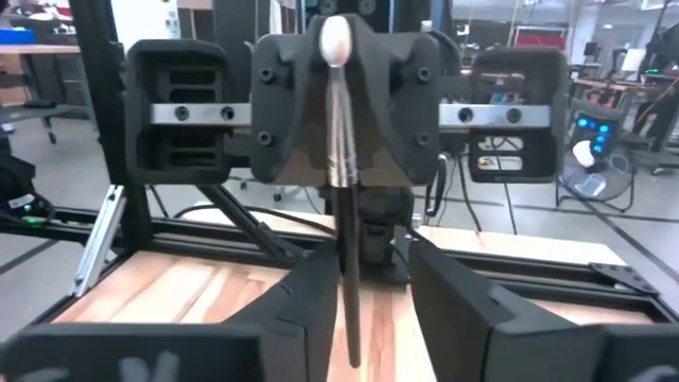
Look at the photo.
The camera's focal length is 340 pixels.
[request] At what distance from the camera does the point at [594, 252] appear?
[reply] It's 57.3 cm away.
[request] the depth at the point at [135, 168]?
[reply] About 14.8 cm.
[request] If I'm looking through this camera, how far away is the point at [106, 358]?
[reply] 3.6 cm or so.
